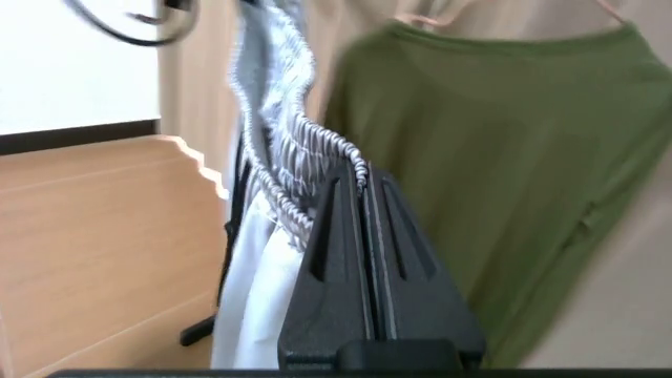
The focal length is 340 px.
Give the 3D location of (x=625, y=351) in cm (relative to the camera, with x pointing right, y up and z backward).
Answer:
(52.1, -29.1, -59.8)

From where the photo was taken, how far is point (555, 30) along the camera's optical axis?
19.43 inches

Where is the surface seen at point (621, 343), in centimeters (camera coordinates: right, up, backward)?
(51.5, -27.8, -59.9)

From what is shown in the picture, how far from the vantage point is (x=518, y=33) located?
0.524 meters

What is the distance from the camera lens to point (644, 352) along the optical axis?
57.9 centimetres

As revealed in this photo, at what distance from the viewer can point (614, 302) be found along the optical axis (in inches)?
22.93

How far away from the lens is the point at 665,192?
48.7 centimetres

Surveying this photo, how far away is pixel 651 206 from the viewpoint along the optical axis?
0.502m

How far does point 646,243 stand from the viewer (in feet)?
1.716

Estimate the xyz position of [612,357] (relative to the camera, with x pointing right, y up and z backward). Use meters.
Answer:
(0.514, -0.311, -0.615)

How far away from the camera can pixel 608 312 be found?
0.593m

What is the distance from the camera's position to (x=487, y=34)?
0.550 metres
